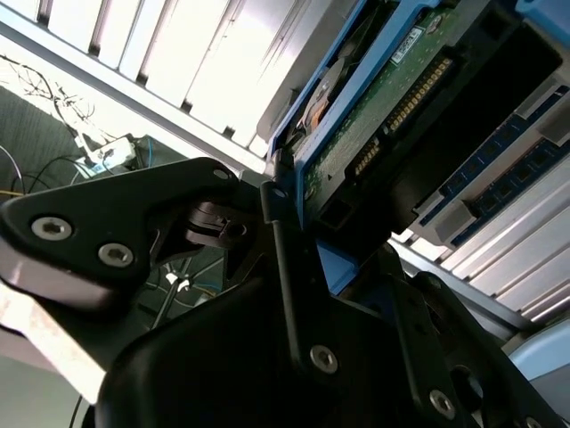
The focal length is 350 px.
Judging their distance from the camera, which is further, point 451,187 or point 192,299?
point 192,299

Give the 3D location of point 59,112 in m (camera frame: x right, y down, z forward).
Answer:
(-0.762, -0.337, 1.183)

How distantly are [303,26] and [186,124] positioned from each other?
0.400ft

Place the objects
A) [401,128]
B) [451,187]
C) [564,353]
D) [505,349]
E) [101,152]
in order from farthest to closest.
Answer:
[101,152] → [505,349] → [564,353] → [451,187] → [401,128]

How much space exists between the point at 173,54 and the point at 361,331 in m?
0.259

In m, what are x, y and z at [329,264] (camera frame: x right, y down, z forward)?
(0.016, 0.018, 0.123)

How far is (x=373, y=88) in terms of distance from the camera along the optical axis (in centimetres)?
12.7

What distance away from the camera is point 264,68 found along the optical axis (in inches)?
10.58

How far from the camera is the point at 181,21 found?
0.840 ft

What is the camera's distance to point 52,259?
63mm

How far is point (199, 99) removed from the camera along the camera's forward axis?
0.938 ft

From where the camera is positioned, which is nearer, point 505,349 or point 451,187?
point 451,187

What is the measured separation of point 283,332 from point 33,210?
55 millimetres

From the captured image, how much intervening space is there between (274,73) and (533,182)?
0.215 metres

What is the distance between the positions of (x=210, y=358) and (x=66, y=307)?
3.0 cm

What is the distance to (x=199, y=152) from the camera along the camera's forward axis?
0.309m

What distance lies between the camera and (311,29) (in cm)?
25.2

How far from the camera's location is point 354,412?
0.216 feet

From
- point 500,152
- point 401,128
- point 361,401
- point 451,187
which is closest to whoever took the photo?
point 361,401

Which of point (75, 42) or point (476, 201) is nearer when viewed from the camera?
point (75, 42)

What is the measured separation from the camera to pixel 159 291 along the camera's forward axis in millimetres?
1607

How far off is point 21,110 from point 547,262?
4.863ft

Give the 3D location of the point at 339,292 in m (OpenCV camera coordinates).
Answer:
(0.020, 0.029, 0.127)
